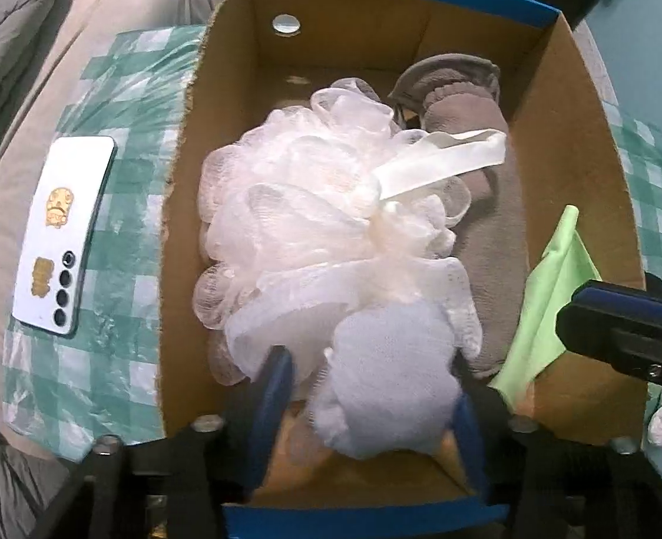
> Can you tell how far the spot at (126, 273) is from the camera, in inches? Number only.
9
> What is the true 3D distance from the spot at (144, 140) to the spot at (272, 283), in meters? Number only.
0.21
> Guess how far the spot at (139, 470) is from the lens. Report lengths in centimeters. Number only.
7
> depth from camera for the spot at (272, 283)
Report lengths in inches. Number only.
5
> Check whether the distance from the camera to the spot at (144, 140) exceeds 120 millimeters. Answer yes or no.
Yes
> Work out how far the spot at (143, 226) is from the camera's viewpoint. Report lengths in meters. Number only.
0.24
